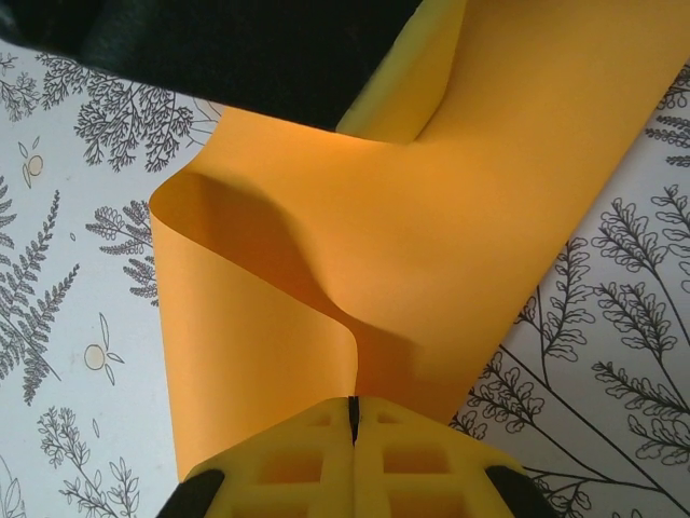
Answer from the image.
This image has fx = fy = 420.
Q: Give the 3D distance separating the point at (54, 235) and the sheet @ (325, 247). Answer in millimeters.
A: 101 millimeters
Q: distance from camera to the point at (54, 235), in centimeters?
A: 14.2 centimeters
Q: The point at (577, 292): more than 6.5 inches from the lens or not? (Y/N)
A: N
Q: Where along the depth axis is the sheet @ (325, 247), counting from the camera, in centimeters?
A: 10.7 centimeters
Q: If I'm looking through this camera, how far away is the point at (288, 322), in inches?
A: 4.2 inches
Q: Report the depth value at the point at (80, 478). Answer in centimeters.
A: 12.9 centimeters
